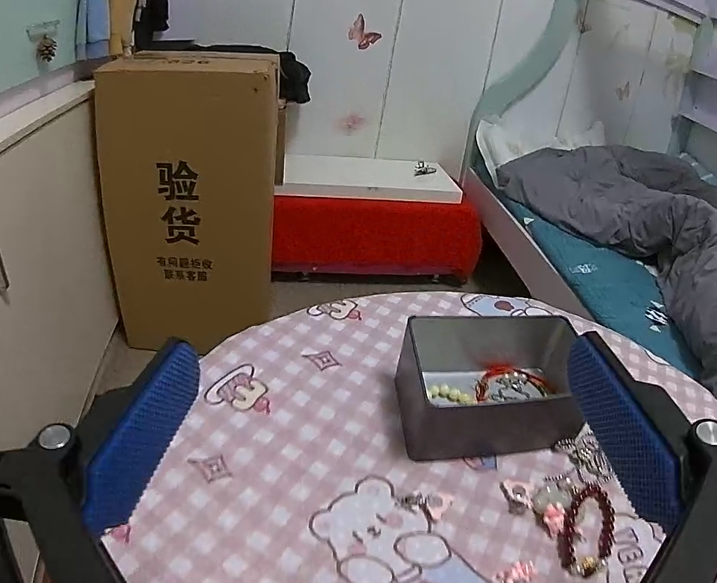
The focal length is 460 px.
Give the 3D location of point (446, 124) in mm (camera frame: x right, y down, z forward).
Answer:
(351, -662, 1736)

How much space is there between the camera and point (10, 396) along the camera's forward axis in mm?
651

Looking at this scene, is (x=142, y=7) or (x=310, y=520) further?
(x=142, y=7)

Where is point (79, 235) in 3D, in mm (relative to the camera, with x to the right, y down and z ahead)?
(-665, -105, 947)

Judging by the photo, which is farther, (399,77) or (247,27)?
(399,77)

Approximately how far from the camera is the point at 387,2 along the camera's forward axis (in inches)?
56.26

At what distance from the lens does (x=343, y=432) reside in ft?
1.125

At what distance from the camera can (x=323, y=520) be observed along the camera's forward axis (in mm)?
278

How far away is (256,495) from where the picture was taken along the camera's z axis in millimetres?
287

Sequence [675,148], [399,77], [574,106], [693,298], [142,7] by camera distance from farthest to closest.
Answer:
[675,148]
[574,106]
[399,77]
[142,7]
[693,298]

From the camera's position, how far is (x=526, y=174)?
58.30 inches

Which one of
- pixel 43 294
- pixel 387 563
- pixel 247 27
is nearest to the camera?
pixel 387 563

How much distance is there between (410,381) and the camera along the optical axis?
1.096ft

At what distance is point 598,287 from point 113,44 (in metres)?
1.425

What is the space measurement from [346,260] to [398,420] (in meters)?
1.283

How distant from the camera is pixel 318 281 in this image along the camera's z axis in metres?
1.705

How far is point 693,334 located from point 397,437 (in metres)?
0.838

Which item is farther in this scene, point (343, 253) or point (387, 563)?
point (343, 253)

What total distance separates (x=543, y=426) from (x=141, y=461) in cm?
30.1

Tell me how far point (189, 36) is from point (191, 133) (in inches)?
26.35

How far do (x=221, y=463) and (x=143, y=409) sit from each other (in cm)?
24.6

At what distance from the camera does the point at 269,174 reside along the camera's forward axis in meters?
1.070

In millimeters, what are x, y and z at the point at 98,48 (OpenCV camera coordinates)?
(-683, -581, 919)
